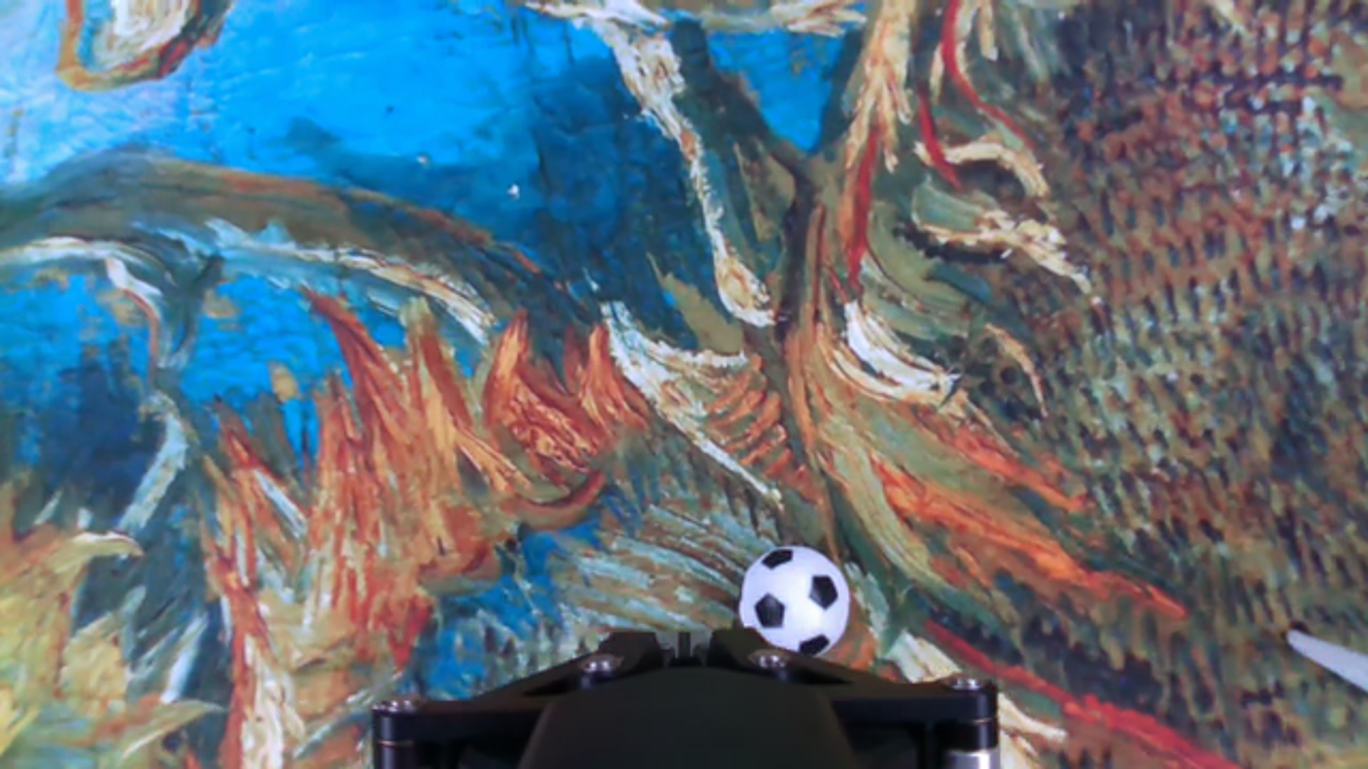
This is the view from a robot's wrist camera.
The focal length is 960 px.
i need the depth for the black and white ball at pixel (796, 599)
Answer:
291 millimetres
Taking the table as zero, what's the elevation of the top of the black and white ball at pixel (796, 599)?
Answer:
33 millimetres
